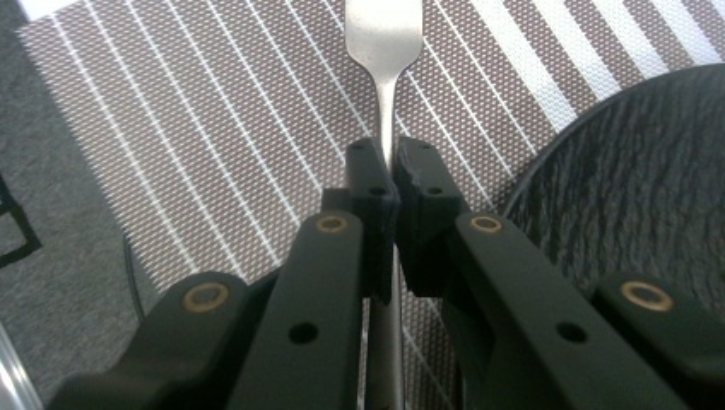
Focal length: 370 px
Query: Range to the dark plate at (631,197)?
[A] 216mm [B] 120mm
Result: B
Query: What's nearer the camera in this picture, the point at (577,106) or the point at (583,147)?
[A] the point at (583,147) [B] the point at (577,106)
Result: A
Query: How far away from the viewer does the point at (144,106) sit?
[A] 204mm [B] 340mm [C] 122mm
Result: C
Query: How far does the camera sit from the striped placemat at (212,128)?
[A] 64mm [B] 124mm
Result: B
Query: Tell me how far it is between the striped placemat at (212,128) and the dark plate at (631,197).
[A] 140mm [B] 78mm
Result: A
